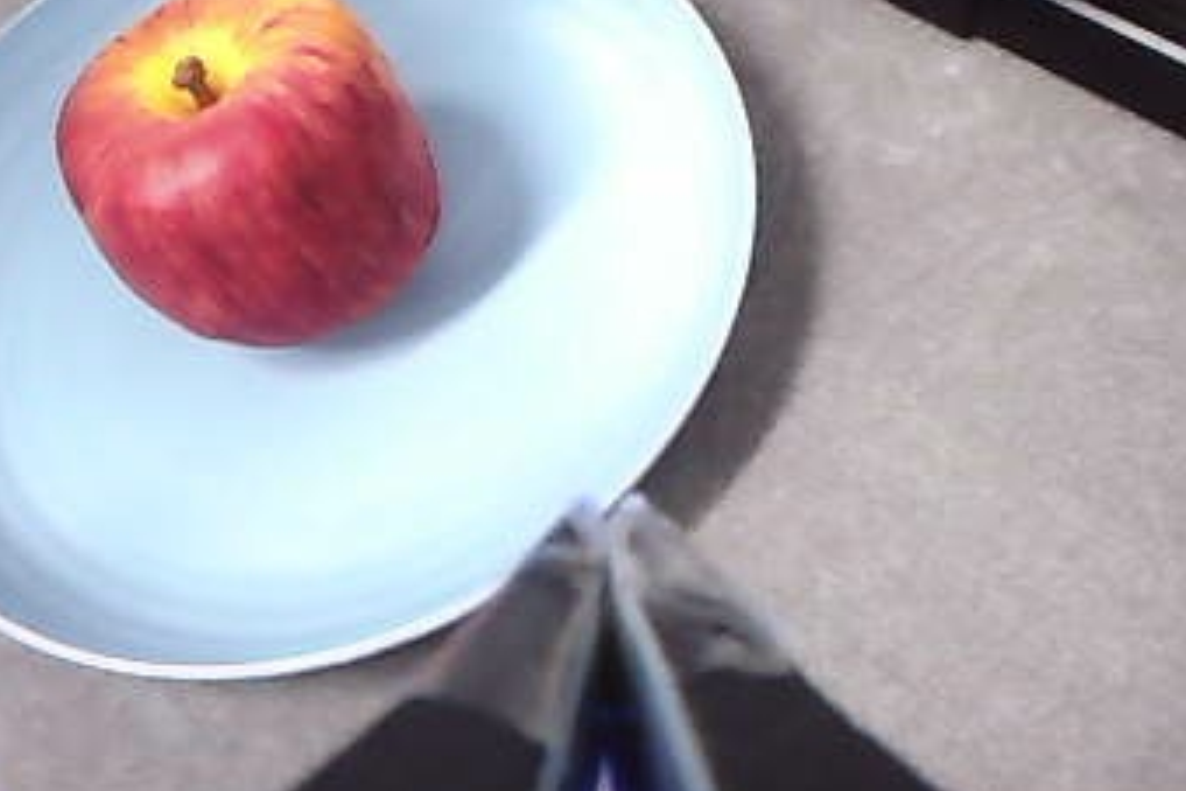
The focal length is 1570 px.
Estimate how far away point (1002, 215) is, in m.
0.34
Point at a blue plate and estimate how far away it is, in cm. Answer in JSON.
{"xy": [155, 498], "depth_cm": 33.1}
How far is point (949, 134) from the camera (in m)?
0.35
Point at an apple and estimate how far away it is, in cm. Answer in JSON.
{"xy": [250, 180], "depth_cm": 29.3}
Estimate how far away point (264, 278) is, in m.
0.30
